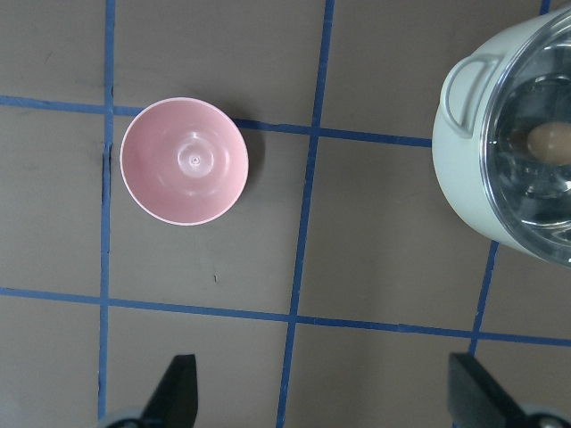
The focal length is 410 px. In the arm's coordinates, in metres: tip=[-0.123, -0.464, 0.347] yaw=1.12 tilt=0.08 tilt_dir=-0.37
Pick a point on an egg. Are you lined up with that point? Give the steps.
Egg: pixel (548, 138)
Going straight down, the gripper lands at: (296, 209)
Offset right in the image ≈ 0.260 m
Offset up in the image ≈ 0.083 m
Image right, in the arm's axes = (cos(yaw), sin(yaw)) = (cos(1.12), sin(1.12)) = (0.436, 0.900)
Image up, in the arm's axes = (-sin(yaw), cos(yaw)) = (-0.900, 0.436)
Move = offset right × image right + offset up × image up = 0.260 × (0.436, 0.900) + 0.083 × (-0.900, 0.436) = (0.039, 0.270) m
Target = tip + move = (-0.123, -0.464) + (0.039, 0.270) = (-0.084, -0.194) m
Length of the move = √(0.039² + 0.270²) = 0.273 m
Lined up (within 0.02 m)? 0.273 ≥ 0.02, so no
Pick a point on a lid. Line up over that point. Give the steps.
Lid: pixel (526, 149)
Going straight down, the gripper lands at: (296, 209)
Offset right in the image ≈ 0.245 m
Offset up in the image ≈ 0.072 m
Image right, in the arm's axes = (cos(yaw), sin(yaw)) = (cos(1.12), sin(1.12)) = (0.436, 0.900)
Image up, in the arm's axes = (-sin(yaw), cos(yaw)) = (-0.900, 0.436)
Move = offset right × image right + offset up × image up = 0.245 × (0.436, 0.900) + 0.072 × (-0.900, 0.436) = (0.042, 0.252) m
Target = tip + move = (-0.123, -0.464) + (0.042, 0.252) = (-0.081, -0.212) m
Length of the move = √(0.042² + 0.252²) = 0.255 m
Lined up before moving (within 0.02 m)? 0.255 ≥ 0.02, so no
